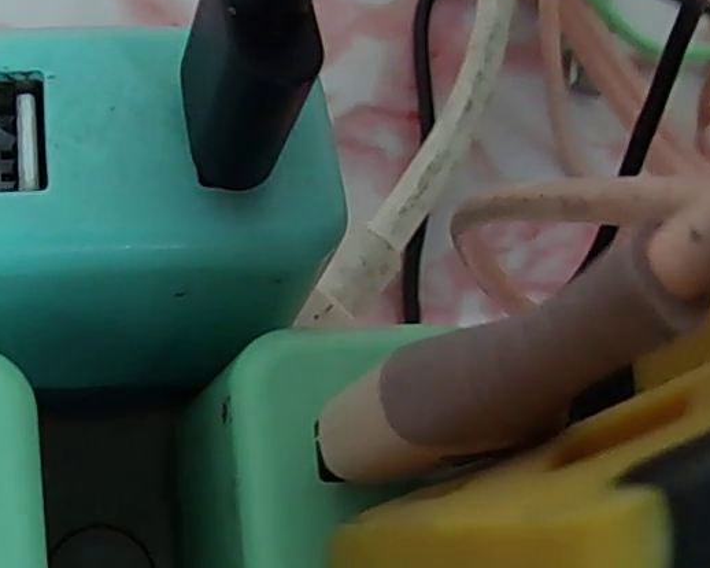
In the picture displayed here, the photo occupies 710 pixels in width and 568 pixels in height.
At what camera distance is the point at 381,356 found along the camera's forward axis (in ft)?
0.27

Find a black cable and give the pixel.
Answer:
(258,59)

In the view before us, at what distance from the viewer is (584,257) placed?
180 mm

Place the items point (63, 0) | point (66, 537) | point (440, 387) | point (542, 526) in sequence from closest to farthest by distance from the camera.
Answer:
point (542, 526) < point (440, 387) < point (66, 537) < point (63, 0)

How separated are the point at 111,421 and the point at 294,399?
0.03 metres

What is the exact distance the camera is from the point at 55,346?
8.6 centimetres

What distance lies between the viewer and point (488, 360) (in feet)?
0.21

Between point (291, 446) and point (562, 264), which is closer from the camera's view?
point (291, 446)

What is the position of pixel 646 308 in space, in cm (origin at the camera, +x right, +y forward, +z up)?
(1.8, 5.4, -0.1)

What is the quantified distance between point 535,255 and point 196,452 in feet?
0.33

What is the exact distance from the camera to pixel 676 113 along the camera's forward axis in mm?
196

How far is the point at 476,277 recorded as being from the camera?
17.1 centimetres

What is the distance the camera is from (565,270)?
177 millimetres

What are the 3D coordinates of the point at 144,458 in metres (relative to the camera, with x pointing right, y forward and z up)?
(-0.024, 0.104, -0.020)

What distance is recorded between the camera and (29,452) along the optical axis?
0.227 ft

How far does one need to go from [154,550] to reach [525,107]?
12.0 cm

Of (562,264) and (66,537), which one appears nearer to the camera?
(66,537)

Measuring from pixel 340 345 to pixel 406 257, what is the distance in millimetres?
87
